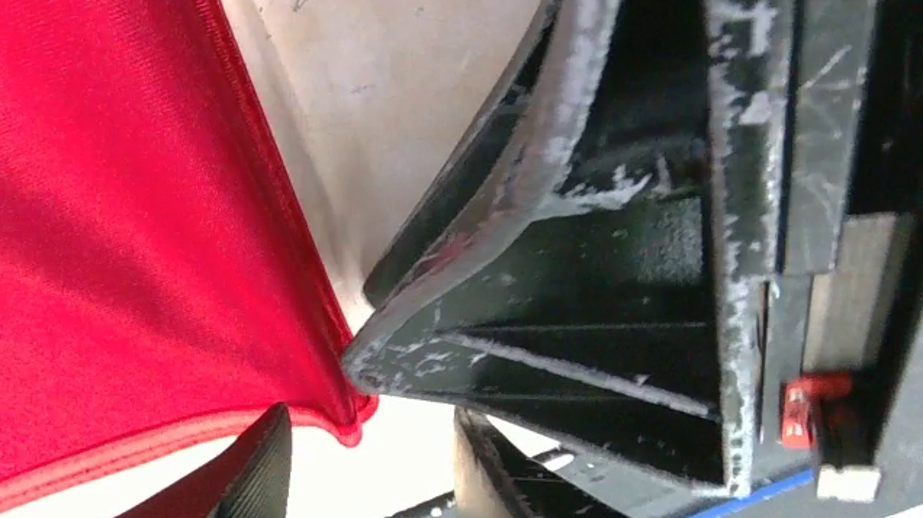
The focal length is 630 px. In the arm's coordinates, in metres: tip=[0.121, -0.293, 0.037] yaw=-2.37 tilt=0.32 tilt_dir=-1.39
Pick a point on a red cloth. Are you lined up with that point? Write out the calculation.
Red cloth: at (39, 292)
Spot straight below the gripper: (357, 361)
Gap right in the picture ≈ -0.072 m
Gap up in the picture ≈ 0.029 m
Picture right, in the arm's axes = (cos(yaw), sin(yaw)) = (cos(-2.37), sin(-2.37)) = (-0.717, -0.697)
Picture up, in the arm's axes = (-sin(yaw), cos(yaw)) = (0.697, -0.717)
Move = gap right * picture right + gap up * picture up = -0.072 * (-0.717, -0.697) + 0.029 * (0.697, -0.717) = (0.072, 0.029) m
New position = tip + move = (0.121, -0.293) + (0.072, 0.029) = (0.193, -0.264) m
Distance to move = sqrt(0.072^2 + 0.029^2) = 0.078 m
Lined up (within 0.02 m)? 0.078 >= 0.02, so no
